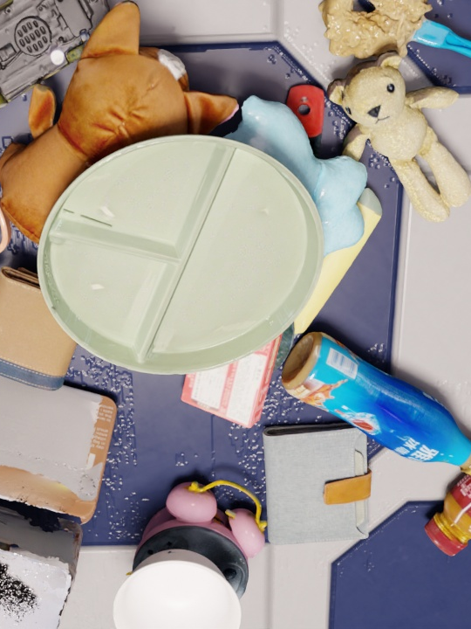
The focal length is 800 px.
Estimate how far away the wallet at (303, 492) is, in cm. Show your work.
Opposite edges: (315, 424), (315, 542)
Real span across the line of sight ≈ 11.8 cm
Span in pixels = 542 - 424 = 118 px
Distance = focal length * real span / span in pixels = 800 * 11.8 / 118 = 80.0 cm
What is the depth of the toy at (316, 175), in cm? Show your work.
Opposite edges: (245, 99), (362, 235)
Real span across the line of sight ≈ 14.9 cm
Span in pixels = sqrt((362 - 245)^2 + (235 - 99)^2) = 179 px
Distance = focal length * real span / span in pixels = 800 * 14.9 / 179 = 66.6 cm
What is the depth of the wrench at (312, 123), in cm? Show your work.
Opposite edges: (299, 84), (288, 352)
Real span across the line of sight ≈ 24.1 cm
Span in pixels = sqrt((299 - 288)^2 + (352 - 84)^2) = 268 px
Distance = focal length * real span / span in pixels = 800 * 24.1 / 268 = 71.9 cm
